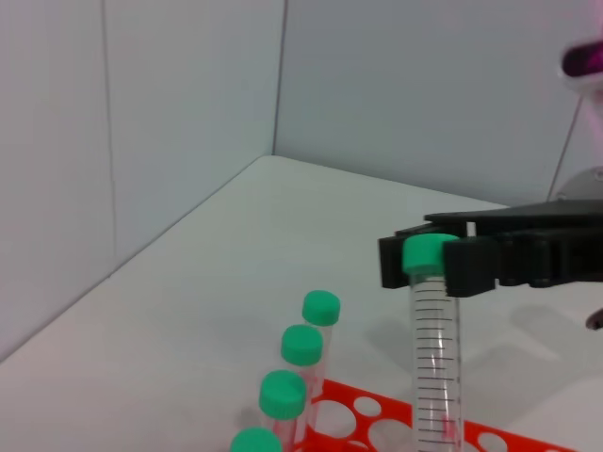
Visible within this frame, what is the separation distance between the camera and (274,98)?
0.77 metres

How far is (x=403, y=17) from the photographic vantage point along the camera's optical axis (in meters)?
0.70

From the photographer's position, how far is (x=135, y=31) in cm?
44.6

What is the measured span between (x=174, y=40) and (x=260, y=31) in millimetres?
193

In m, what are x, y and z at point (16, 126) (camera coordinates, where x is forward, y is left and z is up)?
(0.357, 0.171, 0.063)

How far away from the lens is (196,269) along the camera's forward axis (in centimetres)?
52.7

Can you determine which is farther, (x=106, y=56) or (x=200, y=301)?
(x=200, y=301)

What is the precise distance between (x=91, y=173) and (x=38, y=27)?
0.12 metres

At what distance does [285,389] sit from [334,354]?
0.674ft

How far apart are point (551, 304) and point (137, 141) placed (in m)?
0.41

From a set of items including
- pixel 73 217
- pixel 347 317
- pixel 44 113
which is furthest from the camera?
pixel 347 317

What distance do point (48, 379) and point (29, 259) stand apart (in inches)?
3.27

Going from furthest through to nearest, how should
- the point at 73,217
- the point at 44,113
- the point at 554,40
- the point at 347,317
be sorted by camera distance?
the point at 554,40
the point at 347,317
the point at 73,217
the point at 44,113

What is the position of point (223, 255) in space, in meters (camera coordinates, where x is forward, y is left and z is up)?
(0.555, 0.069, -0.026)

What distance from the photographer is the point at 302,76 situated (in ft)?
2.50

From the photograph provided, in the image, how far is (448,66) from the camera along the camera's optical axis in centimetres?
70.4

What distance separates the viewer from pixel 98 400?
14.86 inches

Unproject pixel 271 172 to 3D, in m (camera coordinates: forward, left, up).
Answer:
(0.746, 0.030, 0.073)

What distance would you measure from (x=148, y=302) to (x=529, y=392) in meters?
0.31

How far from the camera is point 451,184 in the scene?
2.503 feet

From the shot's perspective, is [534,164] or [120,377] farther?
[534,164]

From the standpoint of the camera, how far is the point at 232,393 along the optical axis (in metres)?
0.40

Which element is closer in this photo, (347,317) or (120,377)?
(120,377)
